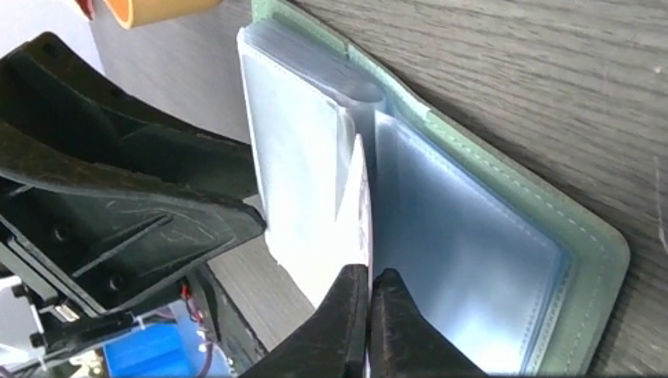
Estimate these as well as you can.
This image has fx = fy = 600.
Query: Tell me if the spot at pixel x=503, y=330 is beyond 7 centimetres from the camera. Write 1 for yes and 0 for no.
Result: 1
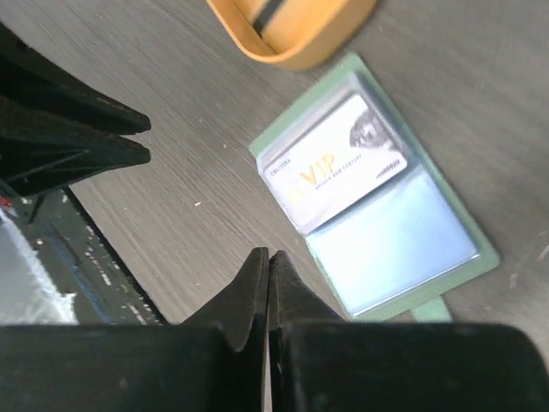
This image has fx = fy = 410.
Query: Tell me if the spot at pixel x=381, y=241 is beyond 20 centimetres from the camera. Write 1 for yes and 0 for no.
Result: 1
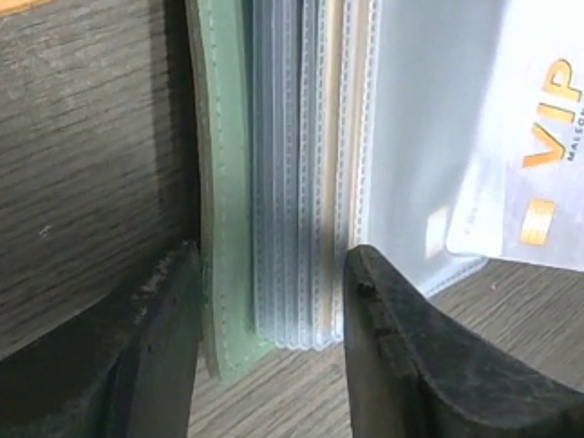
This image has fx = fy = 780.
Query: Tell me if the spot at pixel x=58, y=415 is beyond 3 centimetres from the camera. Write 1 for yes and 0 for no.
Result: 1
